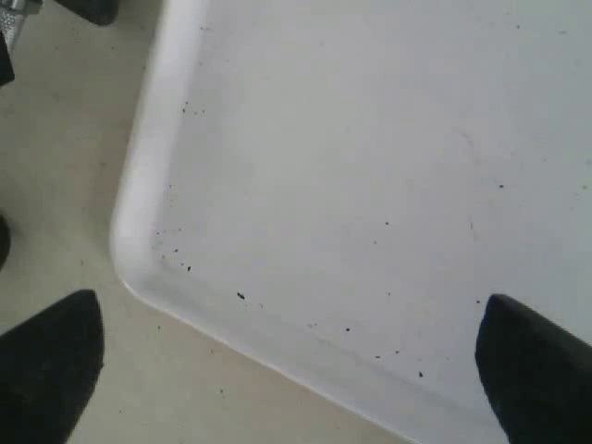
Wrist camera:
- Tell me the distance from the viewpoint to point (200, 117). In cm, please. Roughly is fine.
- Point (200, 117) sits about 22 cm away.
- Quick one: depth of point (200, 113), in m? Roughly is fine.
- Estimated at 0.22 m.
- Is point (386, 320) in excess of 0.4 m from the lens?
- No
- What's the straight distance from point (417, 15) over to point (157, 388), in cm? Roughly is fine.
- Estimated: 22 cm.
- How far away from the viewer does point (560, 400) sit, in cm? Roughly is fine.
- That's 9 cm.
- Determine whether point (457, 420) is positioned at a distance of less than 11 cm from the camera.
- No
